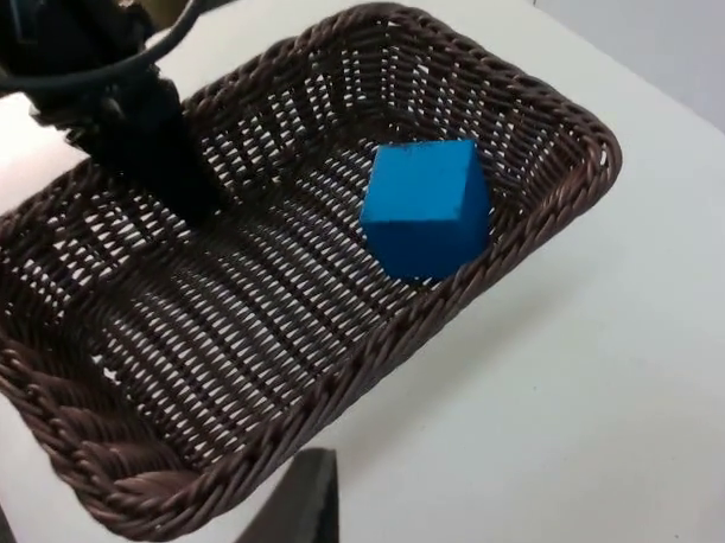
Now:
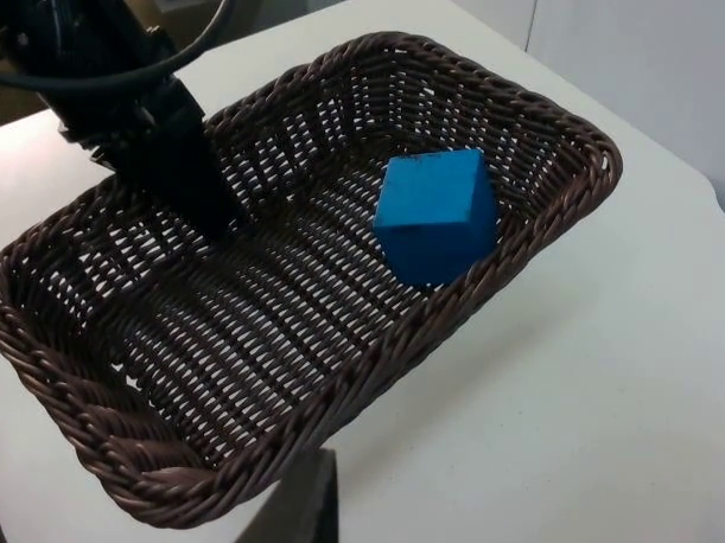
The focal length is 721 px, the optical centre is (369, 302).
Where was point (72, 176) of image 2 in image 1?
[63, 154]
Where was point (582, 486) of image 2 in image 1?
[584, 468]
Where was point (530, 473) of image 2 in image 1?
[532, 456]
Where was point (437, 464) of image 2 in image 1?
[437, 447]
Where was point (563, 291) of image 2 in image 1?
[566, 266]
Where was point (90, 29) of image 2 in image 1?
[59, 8]
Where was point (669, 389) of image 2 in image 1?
[676, 367]
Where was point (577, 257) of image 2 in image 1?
[581, 232]
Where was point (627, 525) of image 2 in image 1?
[630, 508]
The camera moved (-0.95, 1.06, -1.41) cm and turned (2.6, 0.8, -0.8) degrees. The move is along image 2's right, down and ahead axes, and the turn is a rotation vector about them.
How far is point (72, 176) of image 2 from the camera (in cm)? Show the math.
Match in image 1: (63, 154)
Lens distortion: small
With the camera's turn undone = (63, 154) rotated by (-2.6, -0.8, 0.8) degrees = (56, 183)
Shift in x = 56 - 72 = -16 px
Pixels from centre = 56 - 369 = -313 px
Depth = (focal length * move right - pixels from centre * move ahead) / shift = (721 * (-0.95) - (-313) * (-1.41)) / (-16) = (-684.95 - 441.33) / (-16) = -1126.28 / (-16) = 70.4 cm
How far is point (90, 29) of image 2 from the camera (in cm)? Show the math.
Match in image 1: (59, 8)
Lens distortion: small
With the camera's turn undone = (59, 8) rotated by (-2.6, -0.8, 0.8) degrees = (56, 40)
Shift in x = 56 - 90 = -34 px
Pixels from centre = 56 - 369 = -313 px
Depth = (focal length * move right - pixels from centre * move ahead) / shift = (721 * (-0.95) - (-313) * (-1.41)) / (-34) = (-684.95 - 441.33) / (-34) = -1126.28 / (-34) = 33.1 cm
